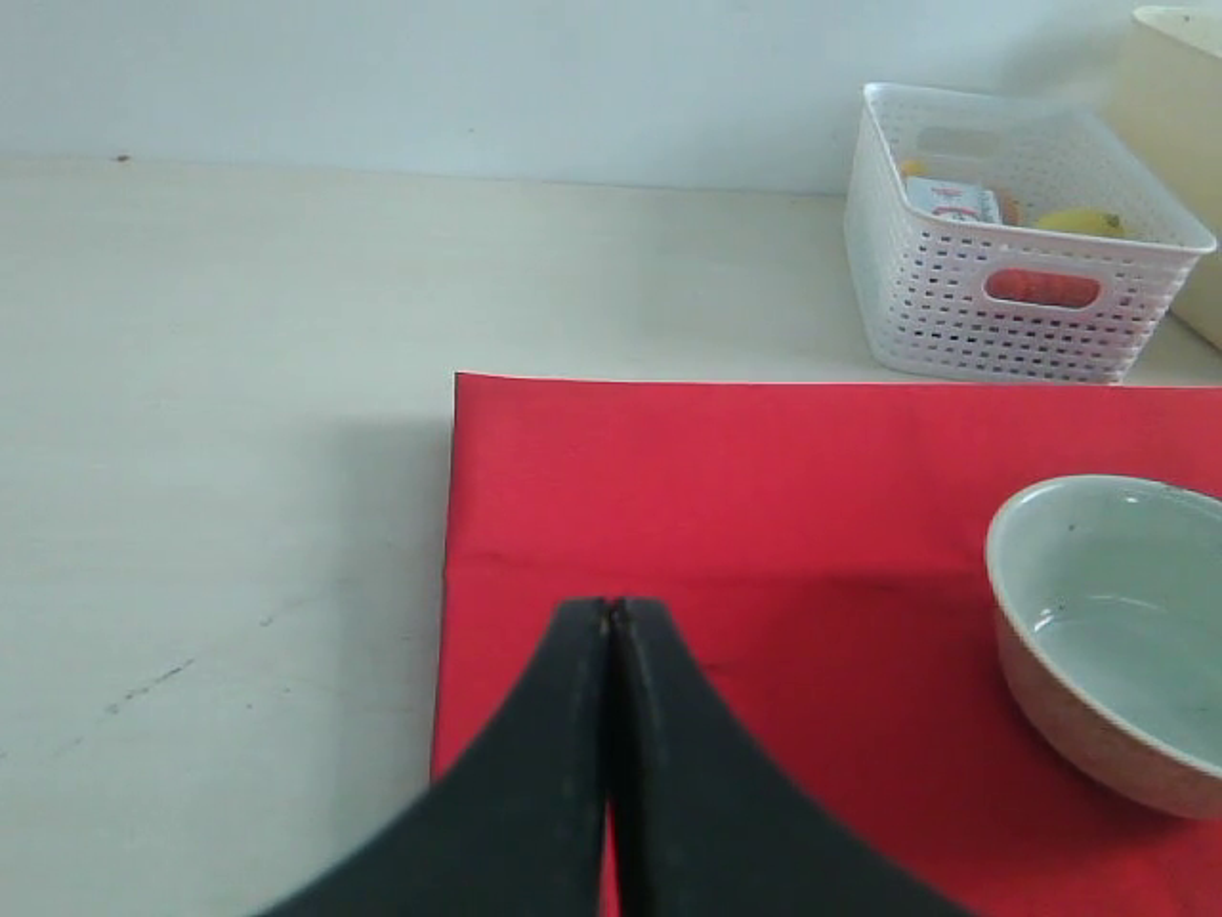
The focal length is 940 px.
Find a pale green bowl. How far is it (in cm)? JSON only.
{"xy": [1117, 633], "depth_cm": 34.2}
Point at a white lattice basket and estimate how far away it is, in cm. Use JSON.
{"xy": [1012, 251], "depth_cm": 44.3}
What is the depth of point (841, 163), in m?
0.667
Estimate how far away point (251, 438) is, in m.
0.412
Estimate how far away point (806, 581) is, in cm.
35.1
